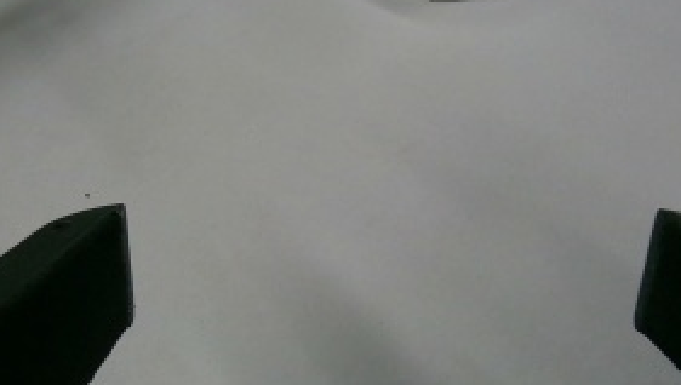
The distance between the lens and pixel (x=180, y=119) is 249 millimetres.
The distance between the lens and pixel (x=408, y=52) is 230 millimetres.
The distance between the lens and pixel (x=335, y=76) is 235 millimetres.
